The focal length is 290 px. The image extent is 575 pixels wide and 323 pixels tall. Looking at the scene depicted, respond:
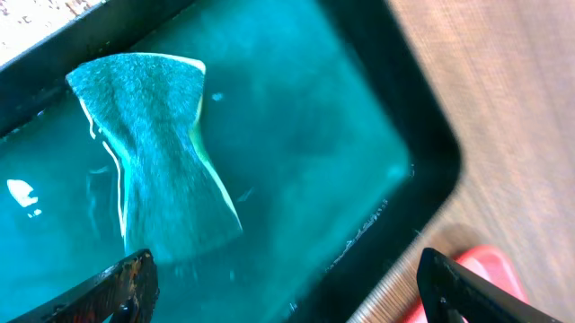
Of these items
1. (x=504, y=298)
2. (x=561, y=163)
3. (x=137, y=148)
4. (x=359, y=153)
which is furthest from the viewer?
(x=561, y=163)

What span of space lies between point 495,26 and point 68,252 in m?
0.339

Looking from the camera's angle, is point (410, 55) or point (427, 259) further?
point (410, 55)

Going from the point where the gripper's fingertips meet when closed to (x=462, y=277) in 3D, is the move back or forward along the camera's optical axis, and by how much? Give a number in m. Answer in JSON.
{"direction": "back", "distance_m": 0.022}

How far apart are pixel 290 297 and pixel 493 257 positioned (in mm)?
188

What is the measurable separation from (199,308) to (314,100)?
0.462ft

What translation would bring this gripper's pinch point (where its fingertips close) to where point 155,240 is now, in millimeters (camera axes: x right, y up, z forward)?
(-58, -1, 34)

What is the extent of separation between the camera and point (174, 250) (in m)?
0.132

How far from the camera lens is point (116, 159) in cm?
14.2

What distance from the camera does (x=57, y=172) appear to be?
0.436ft

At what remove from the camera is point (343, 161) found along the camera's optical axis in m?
0.195

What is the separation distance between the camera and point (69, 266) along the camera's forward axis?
139 mm

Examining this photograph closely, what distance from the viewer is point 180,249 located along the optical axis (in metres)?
0.132

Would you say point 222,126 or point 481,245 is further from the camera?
point 481,245

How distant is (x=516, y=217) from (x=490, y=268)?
0.208 feet

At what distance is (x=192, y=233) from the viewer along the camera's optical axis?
0.438 ft

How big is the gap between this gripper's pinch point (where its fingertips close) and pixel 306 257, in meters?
0.102

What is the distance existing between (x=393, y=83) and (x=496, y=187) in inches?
6.75

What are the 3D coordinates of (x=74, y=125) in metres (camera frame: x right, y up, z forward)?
(-0.099, 0.017, 0.134)

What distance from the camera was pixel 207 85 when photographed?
156 millimetres

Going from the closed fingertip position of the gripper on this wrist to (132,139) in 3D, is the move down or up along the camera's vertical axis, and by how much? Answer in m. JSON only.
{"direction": "up", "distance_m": 0.043}

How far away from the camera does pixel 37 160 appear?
129 mm

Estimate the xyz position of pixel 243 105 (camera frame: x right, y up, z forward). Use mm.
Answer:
(-25, 32, 164)

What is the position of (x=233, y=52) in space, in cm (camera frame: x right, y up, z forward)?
(-3.0, 6.0, 15.9)

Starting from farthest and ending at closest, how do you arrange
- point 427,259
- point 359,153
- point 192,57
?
1. point 359,153
2. point 192,57
3. point 427,259

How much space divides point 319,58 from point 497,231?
24.4 centimetres

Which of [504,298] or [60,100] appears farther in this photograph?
[60,100]
